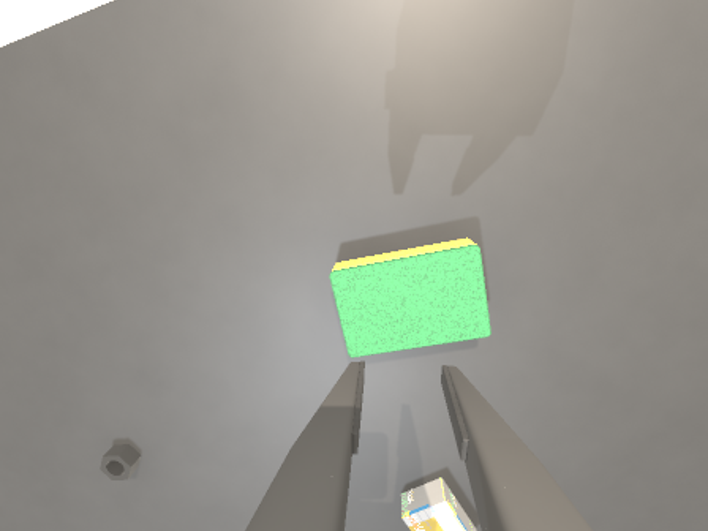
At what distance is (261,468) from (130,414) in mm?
123

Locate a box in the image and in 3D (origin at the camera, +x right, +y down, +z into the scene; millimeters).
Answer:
(440, 523), at (69, 206, 278)

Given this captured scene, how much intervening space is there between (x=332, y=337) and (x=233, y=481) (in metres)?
0.172

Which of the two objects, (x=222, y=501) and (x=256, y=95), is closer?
(x=256, y=95)

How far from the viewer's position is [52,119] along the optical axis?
247 millimetres

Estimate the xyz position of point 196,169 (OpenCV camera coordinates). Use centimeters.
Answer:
(-10.9, -6.7, 24.7)

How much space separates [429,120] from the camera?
225 millimetres

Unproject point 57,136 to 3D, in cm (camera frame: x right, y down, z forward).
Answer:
(-20.7, -9.0, 25.0)

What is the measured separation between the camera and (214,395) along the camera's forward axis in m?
0.294

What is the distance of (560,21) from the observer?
0.205m

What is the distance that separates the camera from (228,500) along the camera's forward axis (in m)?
0.323

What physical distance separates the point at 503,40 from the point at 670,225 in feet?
0.529

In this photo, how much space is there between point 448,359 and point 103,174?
0.285m

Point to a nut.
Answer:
[116, 466]

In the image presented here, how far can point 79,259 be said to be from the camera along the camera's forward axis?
0.896 ft

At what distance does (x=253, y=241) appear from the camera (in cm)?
25.6

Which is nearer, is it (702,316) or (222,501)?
(702,316)

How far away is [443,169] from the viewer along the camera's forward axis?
0.761ft

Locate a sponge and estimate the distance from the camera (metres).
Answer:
(411, 297), 0.228 metres
